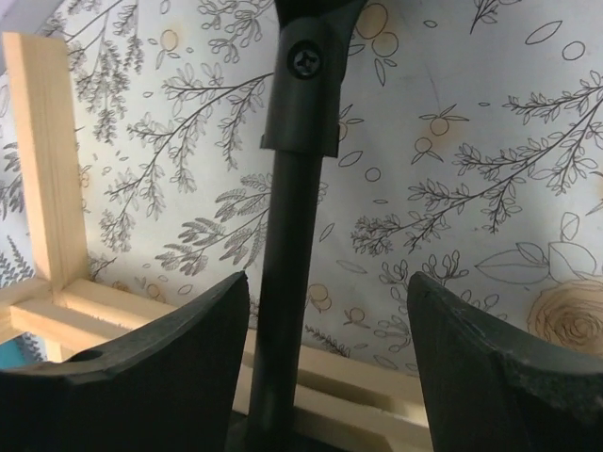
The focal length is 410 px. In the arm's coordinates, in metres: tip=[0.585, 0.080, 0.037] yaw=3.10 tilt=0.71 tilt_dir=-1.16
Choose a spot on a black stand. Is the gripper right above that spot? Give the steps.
Black stand: pixel (316, 21)
Where the gripper would land: (327, 280)
Offset right in the picture ≈ 0.003 m
Offset up in the picture ≈ 0.084 m
Picture right, in the arm's axes = (cos(yaw), sin(yaw)) = (cos(3.10), sin(3.10)) = (-0.999, 0.042)
Picture up, in the arm's axes = (-sin(yaw), cos(yaw)) = (-0.042, -0.999)
Move = offset right × picture right + offset up × picture up = 0.003 × (-0.999, 0.042) + 0.084 × (-0.042, -0.999) = (-0.007, -0.084) m
New position = tip + move = (0.585, 0.080) + (-0.007, -0.084) = (0.578, -0.004) m
Distance to move = √((-0.007)² + (-0.084)²) = 0.084 m
Lined up (within 0.02 m)? 0.084 ≥ 0.02, so no
